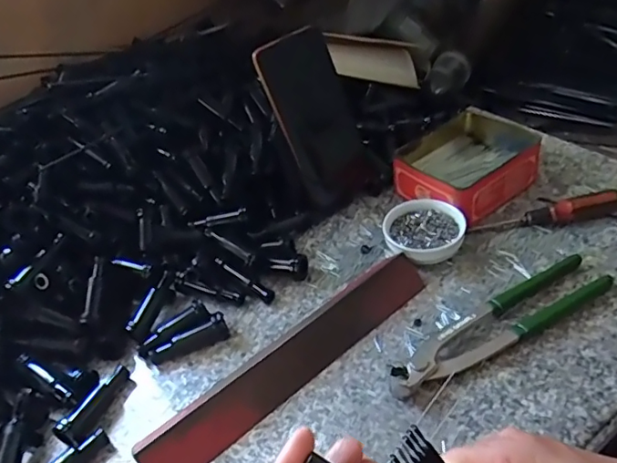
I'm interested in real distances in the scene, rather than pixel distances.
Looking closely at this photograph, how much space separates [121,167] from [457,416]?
401 mm

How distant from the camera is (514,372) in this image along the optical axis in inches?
15.04

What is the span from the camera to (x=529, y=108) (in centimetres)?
68.6

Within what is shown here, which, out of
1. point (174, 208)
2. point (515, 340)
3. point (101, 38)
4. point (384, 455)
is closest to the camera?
point (384, 455)

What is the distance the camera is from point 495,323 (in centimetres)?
41.8

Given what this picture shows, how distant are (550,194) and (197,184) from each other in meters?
0.36

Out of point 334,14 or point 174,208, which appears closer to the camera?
point 174,208

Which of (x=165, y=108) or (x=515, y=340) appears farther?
(x=165, y=108)

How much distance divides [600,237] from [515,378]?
179 millimetres

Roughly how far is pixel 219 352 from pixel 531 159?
13.90 inches

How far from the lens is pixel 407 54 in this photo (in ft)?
2.43

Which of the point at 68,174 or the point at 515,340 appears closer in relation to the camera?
the point at 515,340

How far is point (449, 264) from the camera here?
475 mm

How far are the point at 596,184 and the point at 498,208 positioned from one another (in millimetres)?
103

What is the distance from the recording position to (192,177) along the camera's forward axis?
1.803 feet

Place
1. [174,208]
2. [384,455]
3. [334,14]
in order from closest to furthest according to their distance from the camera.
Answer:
[384,455] < [174,208] < [334,14]

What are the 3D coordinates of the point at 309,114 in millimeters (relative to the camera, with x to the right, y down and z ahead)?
(1, -121, 541)

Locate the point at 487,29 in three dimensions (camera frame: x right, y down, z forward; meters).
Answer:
(0.249, -0.282, 0.732)

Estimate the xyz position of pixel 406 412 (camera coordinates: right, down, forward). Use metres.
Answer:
(0.069, 0.128, 0.371)

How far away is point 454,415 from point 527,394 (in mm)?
54

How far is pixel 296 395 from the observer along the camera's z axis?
395 millimetres

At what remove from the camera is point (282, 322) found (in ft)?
1.49

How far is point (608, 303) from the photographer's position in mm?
416
